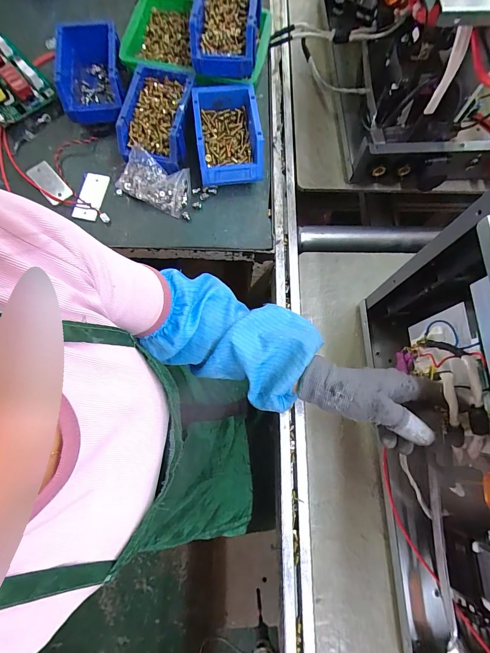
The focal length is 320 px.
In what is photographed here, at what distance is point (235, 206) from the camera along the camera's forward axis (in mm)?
563

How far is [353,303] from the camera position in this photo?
548mm

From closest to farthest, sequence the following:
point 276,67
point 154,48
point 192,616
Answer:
point 154,48
point 276,67
point 192,616

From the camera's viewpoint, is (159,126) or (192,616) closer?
(159,126)

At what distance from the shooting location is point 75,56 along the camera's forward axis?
1.934 feet

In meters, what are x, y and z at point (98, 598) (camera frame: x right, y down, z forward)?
(-0.476, 0.881, 1.026)

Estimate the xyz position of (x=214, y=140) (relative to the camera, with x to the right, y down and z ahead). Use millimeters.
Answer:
(-54, -328, 559)

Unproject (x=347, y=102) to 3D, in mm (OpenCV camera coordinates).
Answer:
(213, -465, 659)

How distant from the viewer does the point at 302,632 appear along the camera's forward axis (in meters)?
0.426

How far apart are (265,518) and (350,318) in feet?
1.492

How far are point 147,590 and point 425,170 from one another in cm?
138.3

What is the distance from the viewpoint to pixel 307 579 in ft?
1.449

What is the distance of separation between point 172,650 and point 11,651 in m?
1.135

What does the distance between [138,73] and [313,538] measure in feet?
2.588

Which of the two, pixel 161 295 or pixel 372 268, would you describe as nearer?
pixel 161 295

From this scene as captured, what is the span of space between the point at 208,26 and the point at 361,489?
0.773 meters

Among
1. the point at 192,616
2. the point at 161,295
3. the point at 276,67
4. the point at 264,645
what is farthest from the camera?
the point at 192,616

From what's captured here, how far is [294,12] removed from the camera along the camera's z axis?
30.96 inches

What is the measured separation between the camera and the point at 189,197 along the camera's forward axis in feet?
1.844

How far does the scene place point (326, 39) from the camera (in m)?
0.623

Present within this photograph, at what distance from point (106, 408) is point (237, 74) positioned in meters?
0.572

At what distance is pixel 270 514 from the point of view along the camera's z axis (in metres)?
0.664
